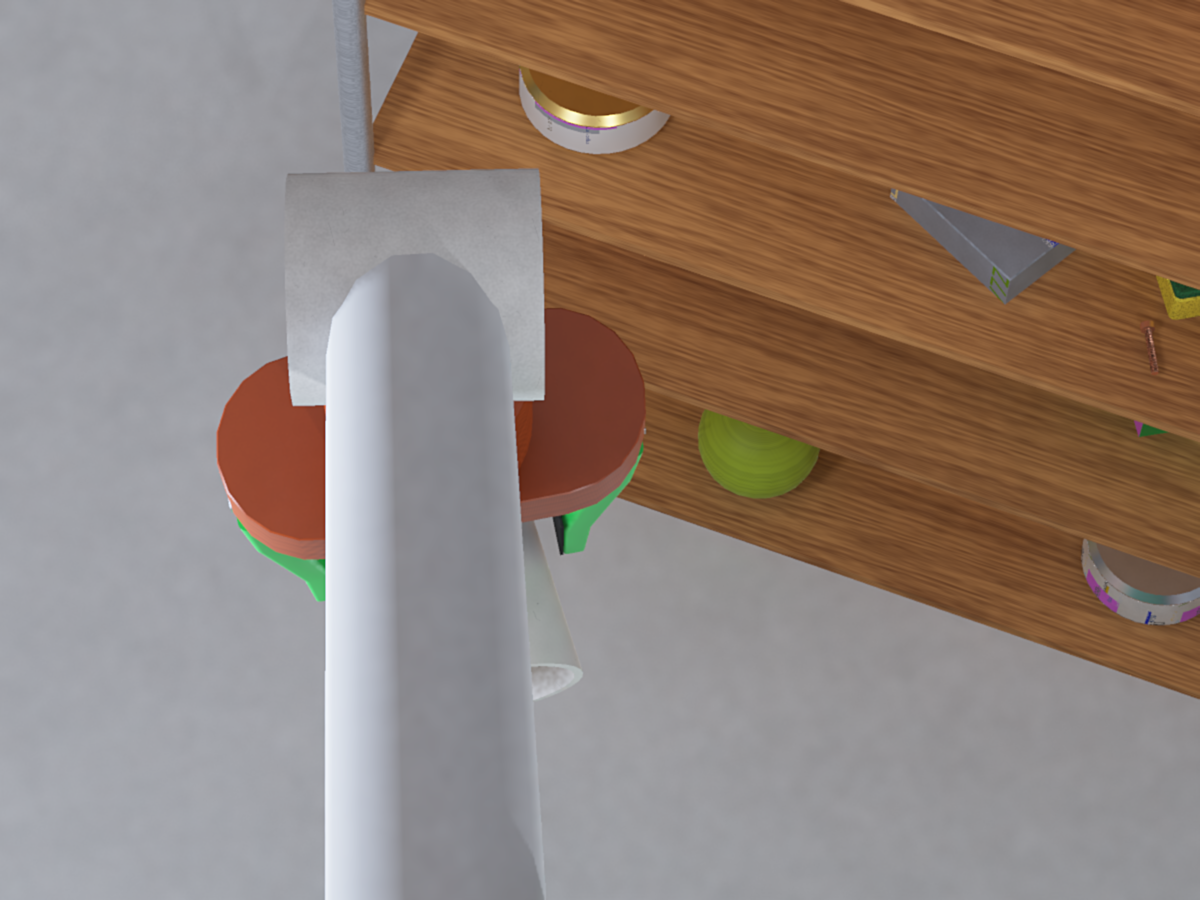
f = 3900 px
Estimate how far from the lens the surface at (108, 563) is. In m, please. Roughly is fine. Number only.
2.3

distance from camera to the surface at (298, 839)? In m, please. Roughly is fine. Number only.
2.2

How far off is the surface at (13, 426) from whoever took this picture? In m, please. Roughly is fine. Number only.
2.3

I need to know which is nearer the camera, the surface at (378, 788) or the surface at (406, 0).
surface at (378, 788)

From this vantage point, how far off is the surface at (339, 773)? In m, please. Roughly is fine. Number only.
0.9

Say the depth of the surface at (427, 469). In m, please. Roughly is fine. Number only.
0.9

